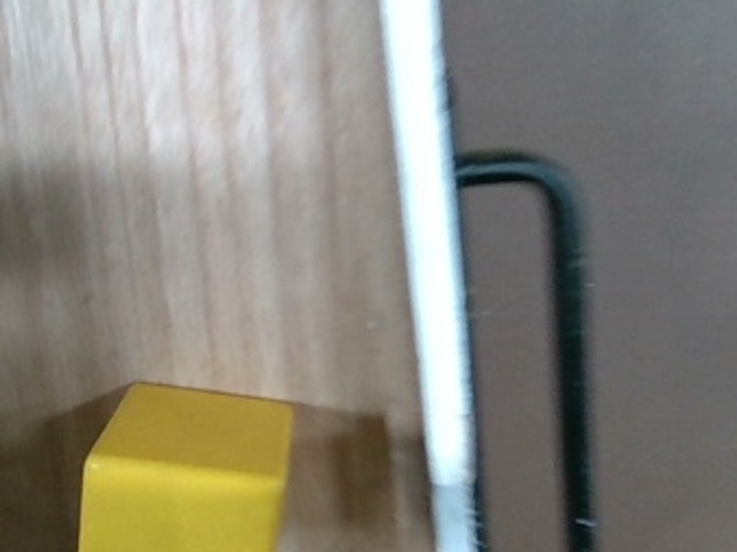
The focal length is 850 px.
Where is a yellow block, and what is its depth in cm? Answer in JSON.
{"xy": [186, 468], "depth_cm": 18.2}
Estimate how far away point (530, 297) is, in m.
0.36
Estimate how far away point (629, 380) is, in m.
0.38
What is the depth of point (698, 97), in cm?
33.9
